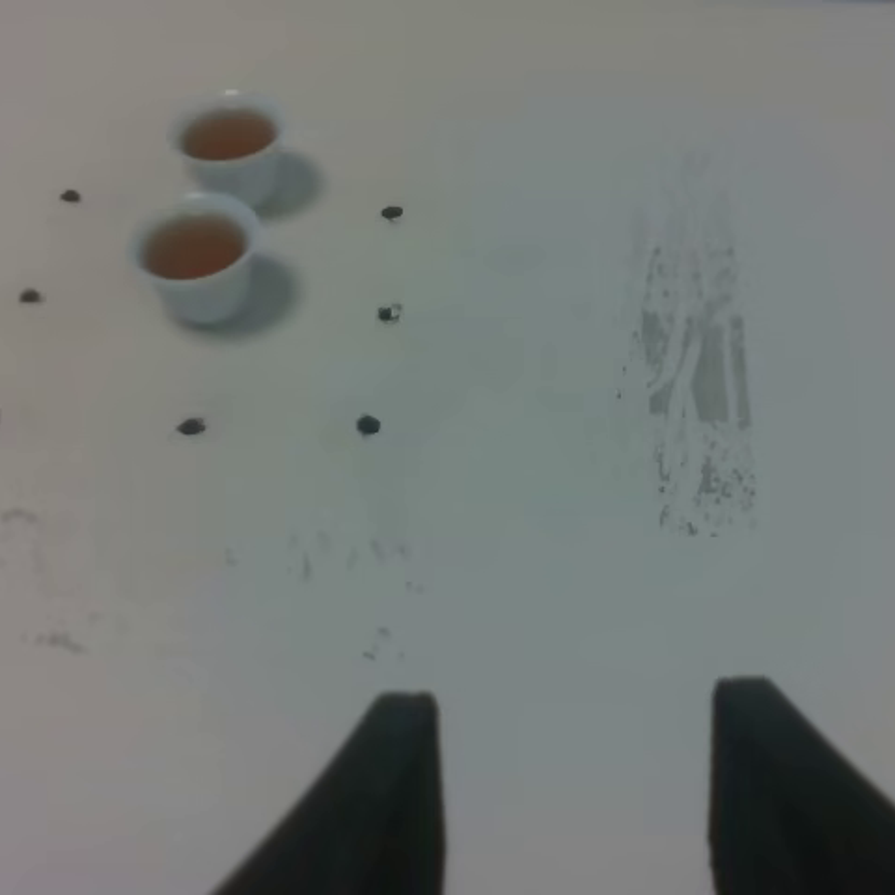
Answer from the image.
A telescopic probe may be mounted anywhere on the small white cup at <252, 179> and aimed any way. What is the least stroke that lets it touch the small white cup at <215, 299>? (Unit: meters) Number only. 0.028
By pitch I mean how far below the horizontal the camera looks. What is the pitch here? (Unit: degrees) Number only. 51
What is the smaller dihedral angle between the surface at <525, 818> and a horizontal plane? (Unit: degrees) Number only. 0
